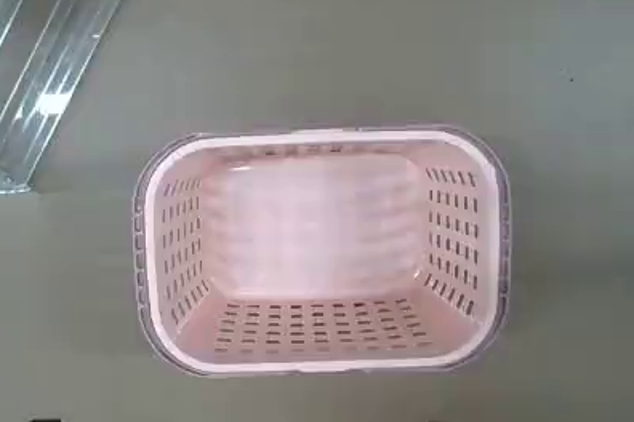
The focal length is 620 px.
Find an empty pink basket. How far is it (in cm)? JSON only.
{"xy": [321, 250], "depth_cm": 66.8}
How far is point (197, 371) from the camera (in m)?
0.51
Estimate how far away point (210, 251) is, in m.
0.66
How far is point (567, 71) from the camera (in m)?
0.65
